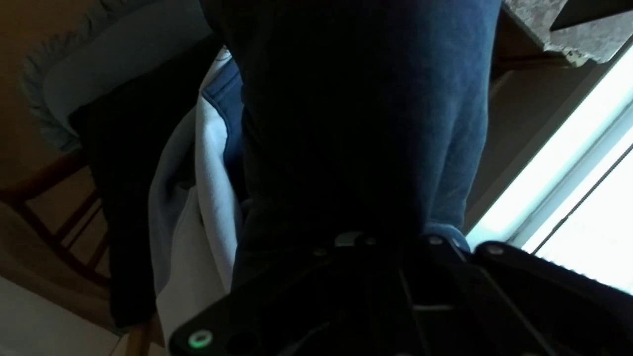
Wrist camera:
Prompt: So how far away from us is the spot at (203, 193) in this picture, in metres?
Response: I'd estimate 0.372 m.

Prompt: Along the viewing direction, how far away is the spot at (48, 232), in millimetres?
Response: About 555 mm.

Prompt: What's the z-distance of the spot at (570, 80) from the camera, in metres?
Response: It's about 0.813 m away.

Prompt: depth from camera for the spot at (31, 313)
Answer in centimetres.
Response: 119.1 cm, roughly.

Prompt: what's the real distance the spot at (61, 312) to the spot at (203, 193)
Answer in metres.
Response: Approximately 1.233 m.

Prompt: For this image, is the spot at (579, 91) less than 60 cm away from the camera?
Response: no

